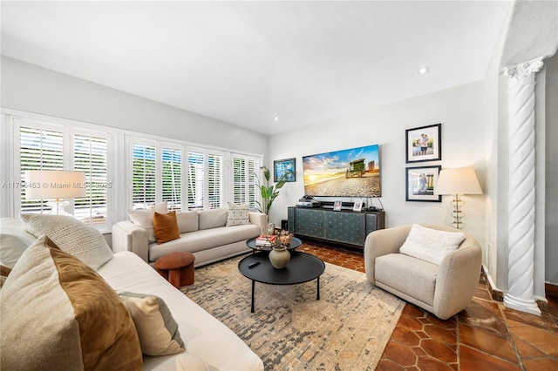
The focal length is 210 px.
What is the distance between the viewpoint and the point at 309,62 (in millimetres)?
2584

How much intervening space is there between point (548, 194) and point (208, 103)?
4.75 metres

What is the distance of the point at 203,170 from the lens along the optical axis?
4496 mm

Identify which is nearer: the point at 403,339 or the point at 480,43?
the point at 403,339

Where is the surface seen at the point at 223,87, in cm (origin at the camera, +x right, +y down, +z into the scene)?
(-86, -152, 321)

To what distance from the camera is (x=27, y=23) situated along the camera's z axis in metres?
2.00

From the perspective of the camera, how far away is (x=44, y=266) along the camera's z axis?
699 mm

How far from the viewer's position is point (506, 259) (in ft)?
7.16

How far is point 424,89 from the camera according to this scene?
10.8 ft

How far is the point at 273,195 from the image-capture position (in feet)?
17.5

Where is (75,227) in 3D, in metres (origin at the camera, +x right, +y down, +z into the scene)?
(-1.78, 0.37, 1.81)

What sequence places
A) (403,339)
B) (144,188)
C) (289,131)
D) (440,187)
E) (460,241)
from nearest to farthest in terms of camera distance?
1. (403,339)
2. (460,241)
3. (440,187)
4. (144,188)
5. (289,131)

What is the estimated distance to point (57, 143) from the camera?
2834 mm

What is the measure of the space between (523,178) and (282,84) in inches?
117

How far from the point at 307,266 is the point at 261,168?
3718 mm

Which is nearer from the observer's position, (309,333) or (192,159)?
(309,333)

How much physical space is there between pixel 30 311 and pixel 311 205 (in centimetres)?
430

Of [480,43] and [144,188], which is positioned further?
[144,188]

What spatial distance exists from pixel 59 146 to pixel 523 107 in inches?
215

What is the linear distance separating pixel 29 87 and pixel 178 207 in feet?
8.23

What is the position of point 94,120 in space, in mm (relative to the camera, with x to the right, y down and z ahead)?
(-2749, -968, 3092)

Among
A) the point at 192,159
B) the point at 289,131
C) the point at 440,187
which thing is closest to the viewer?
the point at 440,187

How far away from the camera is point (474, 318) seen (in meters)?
1.91
